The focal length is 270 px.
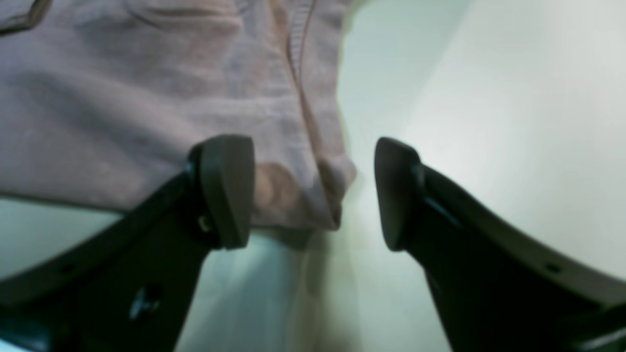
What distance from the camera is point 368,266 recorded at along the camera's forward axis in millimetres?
136

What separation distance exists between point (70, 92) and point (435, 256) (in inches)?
6.48

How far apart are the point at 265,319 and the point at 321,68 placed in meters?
0.13

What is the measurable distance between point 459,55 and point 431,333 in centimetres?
15.6

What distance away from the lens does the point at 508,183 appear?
0.15 metres

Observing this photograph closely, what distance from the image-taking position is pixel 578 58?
16.7cm

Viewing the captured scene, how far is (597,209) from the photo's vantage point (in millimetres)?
151

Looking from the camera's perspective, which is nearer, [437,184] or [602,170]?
[437,184]

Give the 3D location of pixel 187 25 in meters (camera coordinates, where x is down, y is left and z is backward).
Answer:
(-0.074, 0.062, -0.131)

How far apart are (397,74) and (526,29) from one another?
94mm

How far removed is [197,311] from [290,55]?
0.431 feet

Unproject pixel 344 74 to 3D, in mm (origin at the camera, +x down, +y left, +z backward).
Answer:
(-58, -17, -152)

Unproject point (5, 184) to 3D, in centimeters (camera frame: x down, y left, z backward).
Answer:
(0.3, 13.7, -11.7)

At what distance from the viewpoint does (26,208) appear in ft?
0.40

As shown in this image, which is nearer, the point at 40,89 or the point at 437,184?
the point at 437,184

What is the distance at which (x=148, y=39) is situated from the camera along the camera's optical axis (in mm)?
130

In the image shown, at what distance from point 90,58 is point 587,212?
275mm

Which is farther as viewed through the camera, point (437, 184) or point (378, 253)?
point (378, 253)

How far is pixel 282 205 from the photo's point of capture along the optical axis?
4.66 inches

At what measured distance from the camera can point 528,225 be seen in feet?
0.48

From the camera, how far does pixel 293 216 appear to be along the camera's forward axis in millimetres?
121
